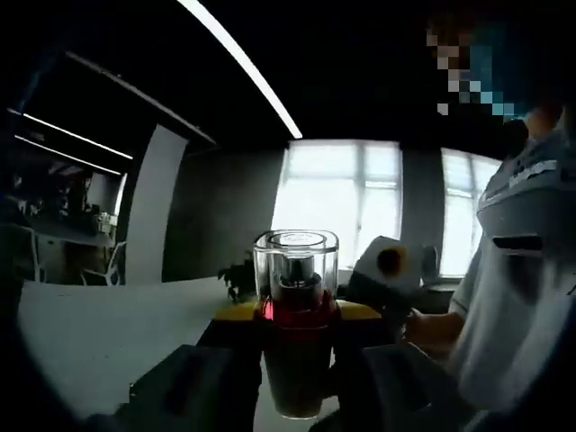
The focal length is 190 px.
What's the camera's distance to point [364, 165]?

2.51 meters

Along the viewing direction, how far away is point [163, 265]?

2.77 meters

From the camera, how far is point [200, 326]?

0.68 meters

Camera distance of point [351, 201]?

2.51 meters

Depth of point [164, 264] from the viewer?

3.03 meters

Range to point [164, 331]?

0.53 meters

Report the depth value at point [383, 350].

0.05 meters

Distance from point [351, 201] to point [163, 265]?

3.29 meters

